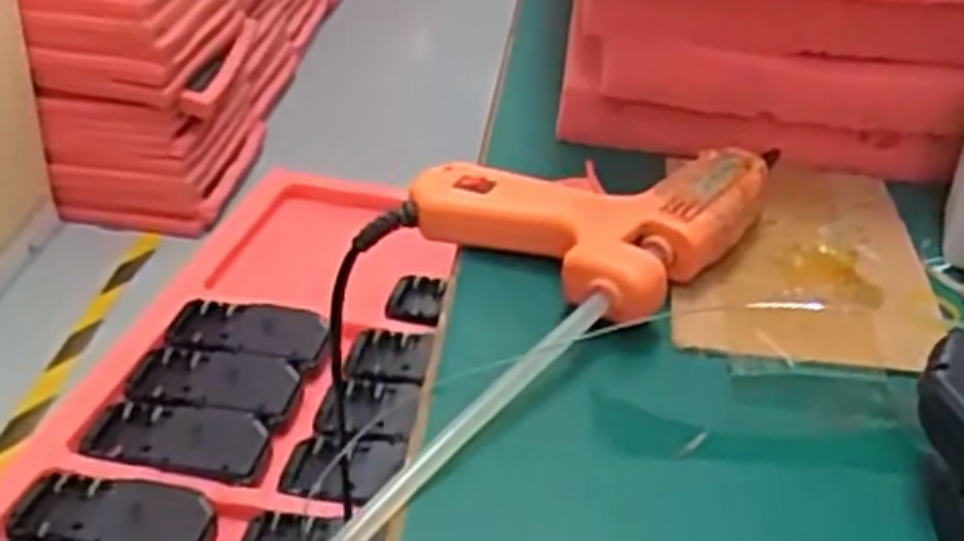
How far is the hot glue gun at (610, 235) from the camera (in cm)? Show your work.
Edges: (408, 203), (767, 184)
Real span ≈ 14.1 cm
Span in pixels = √((767 − 408)² + (203 − 184)²) = 360 px
Focal length ≈ 1110 px
Depth = focal length × real span ÷ span in pixels = 1110 × 14.1 ÷ 360 = 43.5 cm
